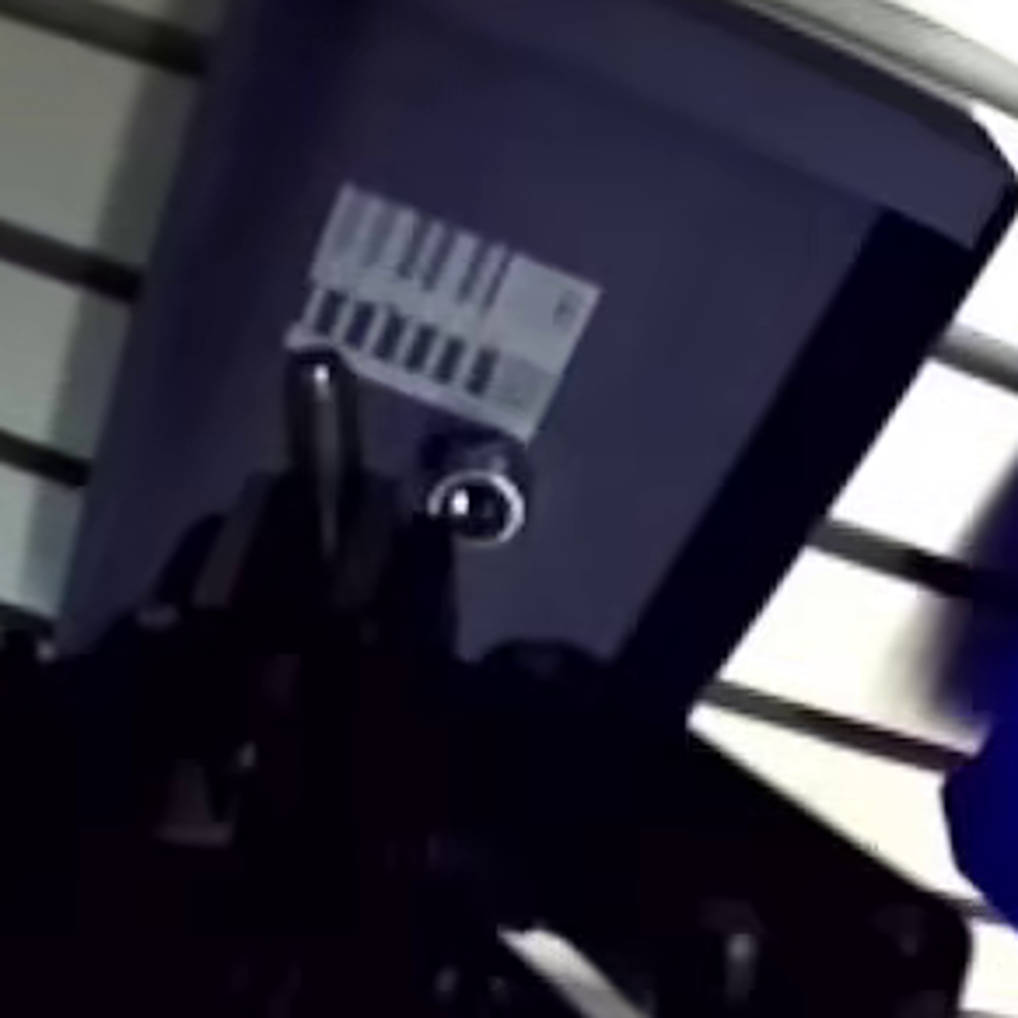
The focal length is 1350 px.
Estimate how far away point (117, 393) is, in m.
0.230
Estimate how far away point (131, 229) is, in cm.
24.6
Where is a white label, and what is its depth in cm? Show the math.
Location: (453, 320)
Edges: (313, 263), (570, 366)
Apparent size = √((570 − 313)² + (366 − 263)²) = 277 px
Actual size ≈ 5.1 cm
Distance = focal length × actual size / apparent size = 1350 × 5.1 / 277 = 24.9 cm
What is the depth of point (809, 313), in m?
0.241
